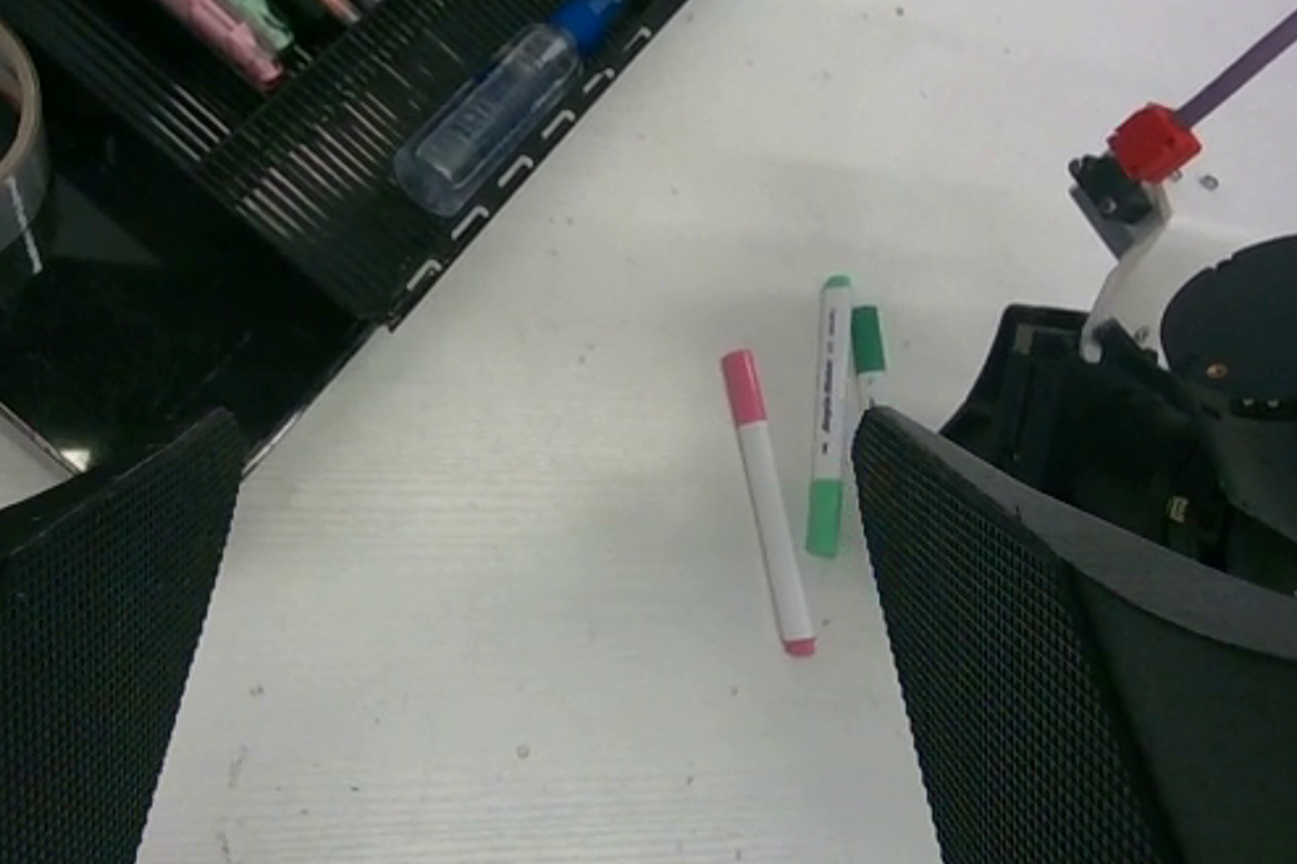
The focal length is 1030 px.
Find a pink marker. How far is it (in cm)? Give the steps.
Pixel: (741, 374)
Endpoints: (736, 354), (802, 654)
Size in pixels = √((802 - 736)² + (654 - 354)²) = 307 px
True size ≈ 12.0 cm
Depth = focal length × true size / size in pixels = 1030 × 12.0 / 307 = 40.3 cm
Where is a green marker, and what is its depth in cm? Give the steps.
Pixel: (841, 292)
Endpoints: (823, 555), (838, 277)
Size in pixels = √((838 - 823)² + (555 - 277)²) = 278 px
True size ≈ 12.2 cm
Depth = focal length × true size / size in pixels = 1030 × 12.2 / 278 = 45.2 cm
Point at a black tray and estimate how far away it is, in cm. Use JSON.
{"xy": [234, 235], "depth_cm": 34.1}
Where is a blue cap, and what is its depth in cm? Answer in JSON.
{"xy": [589, 17], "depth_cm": 41.8}
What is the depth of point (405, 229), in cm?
38.1
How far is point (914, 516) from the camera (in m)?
0.124
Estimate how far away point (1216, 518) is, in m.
0.286
